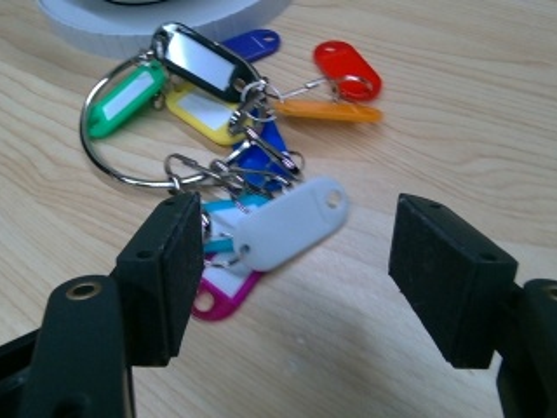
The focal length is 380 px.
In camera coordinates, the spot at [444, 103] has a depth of 18 centimeters.
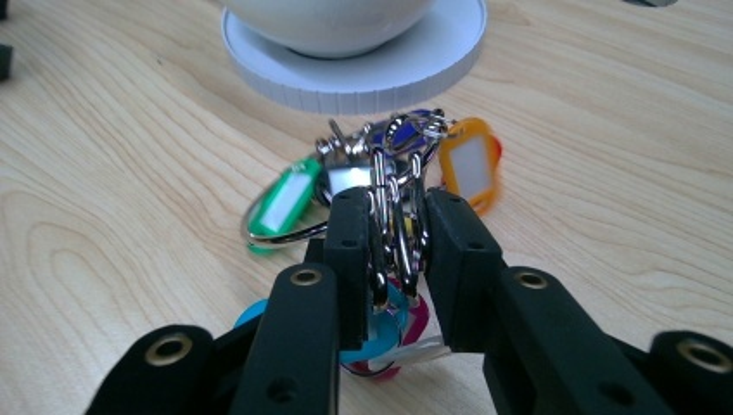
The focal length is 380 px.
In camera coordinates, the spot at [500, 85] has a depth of 22 centimeters.
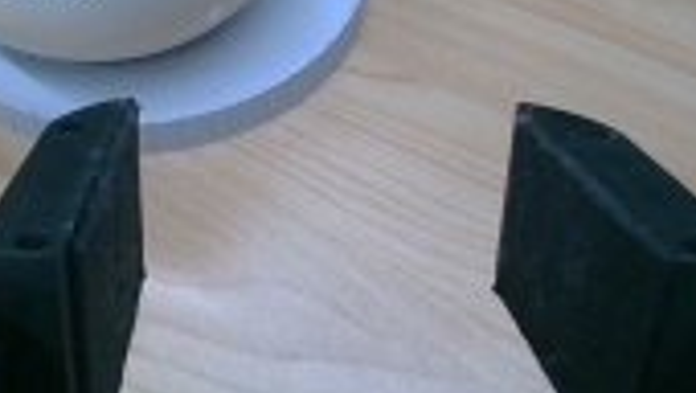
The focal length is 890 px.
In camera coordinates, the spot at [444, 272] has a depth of 27 centimeters.
